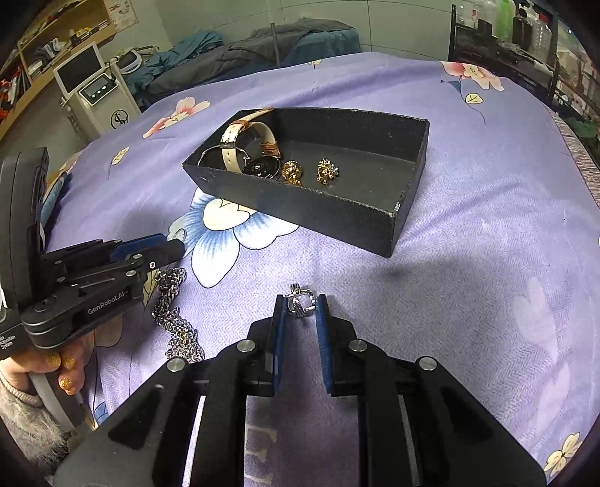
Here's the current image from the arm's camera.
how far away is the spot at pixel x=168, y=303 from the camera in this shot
about 6.1 in
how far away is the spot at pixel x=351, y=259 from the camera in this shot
about 5.5 in
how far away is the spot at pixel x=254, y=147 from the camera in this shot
about 9.5 in
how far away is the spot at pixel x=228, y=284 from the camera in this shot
about 6.0 in
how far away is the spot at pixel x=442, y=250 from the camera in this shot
about 4.8 in
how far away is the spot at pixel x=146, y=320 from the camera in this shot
about 5.9 in
